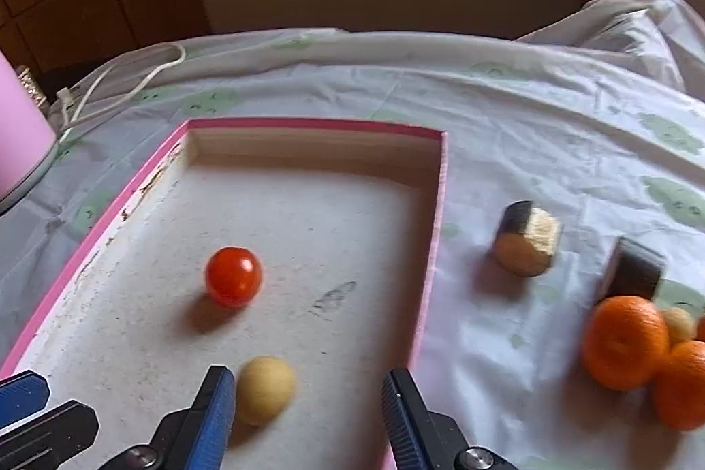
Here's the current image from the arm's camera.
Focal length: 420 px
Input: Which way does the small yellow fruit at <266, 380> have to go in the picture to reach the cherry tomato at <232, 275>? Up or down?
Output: up
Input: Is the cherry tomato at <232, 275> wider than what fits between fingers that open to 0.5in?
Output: yep
